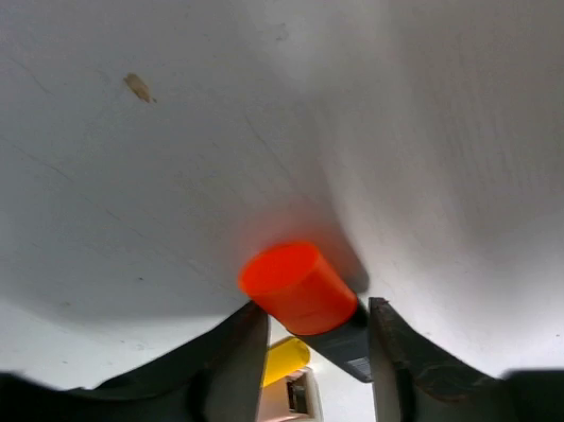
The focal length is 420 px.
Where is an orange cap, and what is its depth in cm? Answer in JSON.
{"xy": [291, 281], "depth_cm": 11.9}
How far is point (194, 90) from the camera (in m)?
0.086
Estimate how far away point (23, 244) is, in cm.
10.7
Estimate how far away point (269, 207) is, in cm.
11.5
